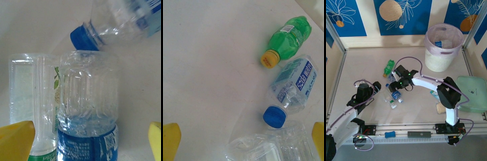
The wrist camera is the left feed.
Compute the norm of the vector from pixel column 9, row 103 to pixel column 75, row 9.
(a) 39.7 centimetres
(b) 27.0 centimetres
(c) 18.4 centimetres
c
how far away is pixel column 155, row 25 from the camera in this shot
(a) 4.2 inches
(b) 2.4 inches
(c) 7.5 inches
a
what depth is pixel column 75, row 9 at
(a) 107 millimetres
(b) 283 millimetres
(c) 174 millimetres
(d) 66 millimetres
c
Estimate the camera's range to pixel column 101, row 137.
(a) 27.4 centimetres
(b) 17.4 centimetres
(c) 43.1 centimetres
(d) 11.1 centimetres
d
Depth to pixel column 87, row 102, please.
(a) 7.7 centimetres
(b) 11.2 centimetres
b
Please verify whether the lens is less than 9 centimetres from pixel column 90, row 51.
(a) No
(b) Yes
a
